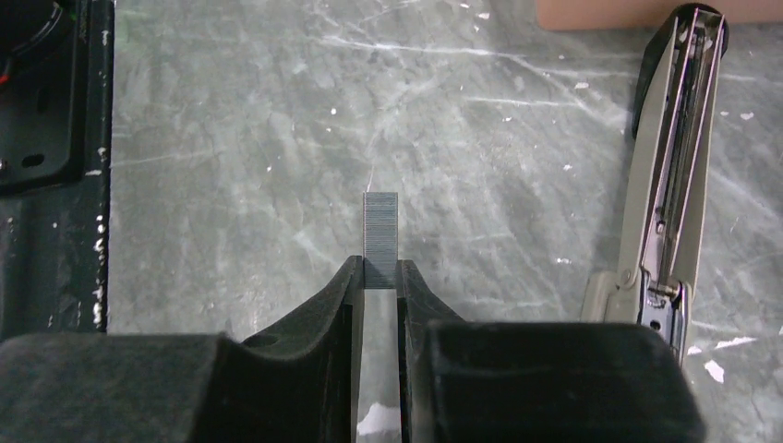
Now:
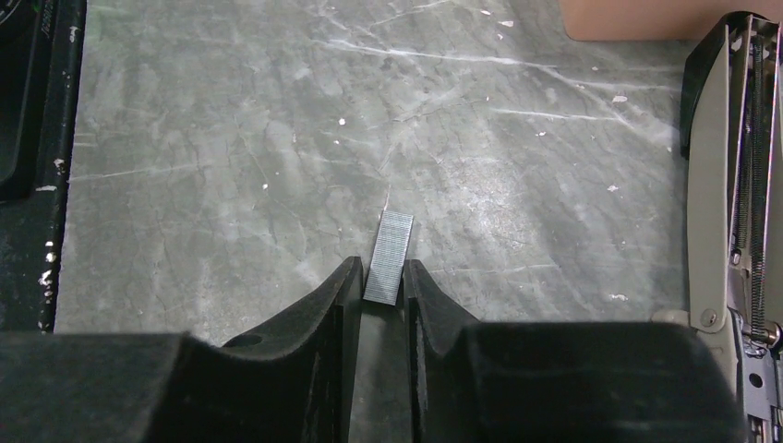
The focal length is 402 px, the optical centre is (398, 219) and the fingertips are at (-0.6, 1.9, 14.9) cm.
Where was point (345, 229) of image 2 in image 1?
[335, 204]
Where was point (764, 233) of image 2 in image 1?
[683, 206]
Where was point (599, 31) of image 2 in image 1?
[568, 21]
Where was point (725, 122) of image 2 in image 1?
[663, 108]
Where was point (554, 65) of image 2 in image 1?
[524, 54]
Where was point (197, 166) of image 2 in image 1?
[212, 152]
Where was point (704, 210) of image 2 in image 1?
[638, 187]
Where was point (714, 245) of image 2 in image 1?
[639, 216]
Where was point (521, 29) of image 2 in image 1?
[496, 21]
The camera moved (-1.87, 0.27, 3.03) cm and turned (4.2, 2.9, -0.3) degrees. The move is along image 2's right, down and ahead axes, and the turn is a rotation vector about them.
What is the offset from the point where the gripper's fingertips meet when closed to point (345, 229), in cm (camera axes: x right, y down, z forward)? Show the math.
Match in image 1: (335, 204)
Lens distortion: small
Corrected for the turn = (335, 204) rotated by (-4.2, -2.9, 0.3) degrees = (314, 233)
Shift in x = 314 - 345 = -31 px
Pixels from centre = 314 - 398 = -84 px
Depth = (focal length × move right - pixels from centre × move ahead) / shift = (402 × (-1.87) - (-84) × 3.03) / (-31) = (-751.74 - (-254.52)) / (-31) = -497.22 / (-31) = 16.0 cm
Right of the camera = (x - centre x) × depth / focal length = (345 - 398) × 16.0 / 402 = -2.1 cm
Down from the camera = (y - centre y) × depth / focal length = (229 - 219) × 16.0 / 402 = 0.4 cm
From the fingertips = (right, down, depth) - fingertips = (-2.1, 0.4, 16.0) - (-0.6, 1.9, 14.9) = (-1.5, -1.5, 1.1) cm
Is that point where the fingertips would close? no
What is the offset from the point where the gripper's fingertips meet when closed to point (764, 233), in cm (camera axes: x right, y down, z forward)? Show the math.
Match in image 1: (683, 206)
Lens distortion: small
Corrected for the turn = (683, 206) rotated by (-4.2, -2.9, 0.3) degrees = (654, 237)
Shift in x = 654 - 764 = -110 px
Pixels from centre = 654 - 398 = 256 px
Depth = (focal length × move right - pixels from centre × move ahead) / shift = (402 × (-1.87) - 256 × 3.03) / (-110) = (-751.74 - 775.68) / (-110) = -1527.42 / (-110) = 13.9 cm
Right of the camera = (x - centre x) × depth / focal length = (764 - 398) × 13.9 / 402 = 12.7 cm
Down from the camera = (y - centre y) × depth / focal length = (233 - 219) × 13.9 / 402 = 0.5 cm
From the fingertips = (right, down, depth) - fingertips = (12.7, 0.5, 13.9) - (-0.6, 1.9, 14.9) = (13.3, -1.4, -1.0) cm
Is that point where the fingertips would close? no
